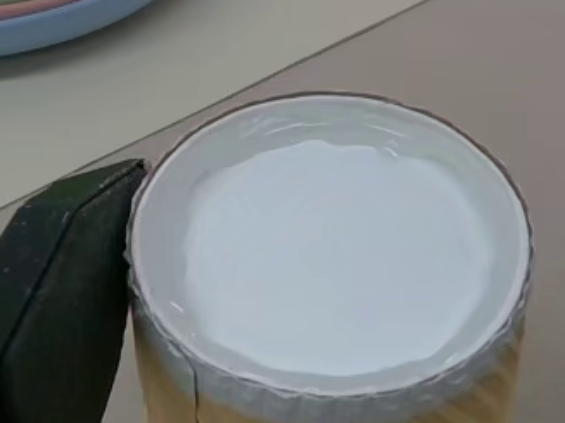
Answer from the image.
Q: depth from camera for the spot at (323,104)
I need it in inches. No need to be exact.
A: 4 inches.
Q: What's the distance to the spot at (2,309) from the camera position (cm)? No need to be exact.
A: 7 centimeters.
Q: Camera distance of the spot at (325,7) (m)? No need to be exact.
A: 0.29 meters.
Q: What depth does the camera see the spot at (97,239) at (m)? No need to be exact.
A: 0.09 meters.
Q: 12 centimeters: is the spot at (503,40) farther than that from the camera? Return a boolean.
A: True
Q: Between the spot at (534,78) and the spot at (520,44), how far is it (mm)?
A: 24 millimeters.
